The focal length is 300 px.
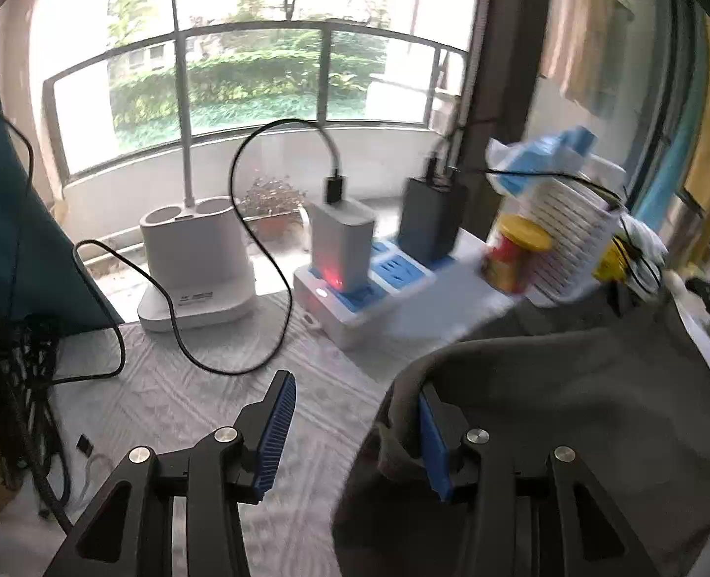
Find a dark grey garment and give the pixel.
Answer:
(577,410)

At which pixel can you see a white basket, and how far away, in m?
(572, 242), 0.226 m

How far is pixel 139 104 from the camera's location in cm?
97.9

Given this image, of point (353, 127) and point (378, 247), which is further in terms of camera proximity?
point (353, 127)

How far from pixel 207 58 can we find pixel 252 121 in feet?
1.479

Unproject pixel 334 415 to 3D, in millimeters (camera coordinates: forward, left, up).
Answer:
(166, 12, -74)

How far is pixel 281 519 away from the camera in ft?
0.381

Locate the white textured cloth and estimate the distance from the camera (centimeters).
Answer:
[168,400], 15.2 centimeters

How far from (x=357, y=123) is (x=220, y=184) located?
88.1 cm

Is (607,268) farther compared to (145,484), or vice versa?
(607,268)

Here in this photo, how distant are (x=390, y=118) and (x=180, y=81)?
6.070ft

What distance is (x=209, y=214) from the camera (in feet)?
0.666

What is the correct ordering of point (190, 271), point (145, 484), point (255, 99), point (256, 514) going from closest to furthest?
point (145, 484)
point (256, 514)
point (190, 271)
point (255, 99)

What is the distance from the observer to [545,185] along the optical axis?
0.233m

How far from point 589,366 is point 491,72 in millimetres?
296

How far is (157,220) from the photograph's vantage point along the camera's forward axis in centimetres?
20.3

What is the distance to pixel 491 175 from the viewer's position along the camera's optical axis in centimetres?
25.2

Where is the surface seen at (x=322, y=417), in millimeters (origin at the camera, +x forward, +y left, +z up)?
(164, 19, -75)

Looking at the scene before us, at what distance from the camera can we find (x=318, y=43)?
1.180m

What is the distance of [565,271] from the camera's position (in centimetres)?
24.2

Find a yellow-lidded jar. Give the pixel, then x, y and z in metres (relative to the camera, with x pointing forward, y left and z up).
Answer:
[515, 257], at (0.243, -0.143, 0.028)
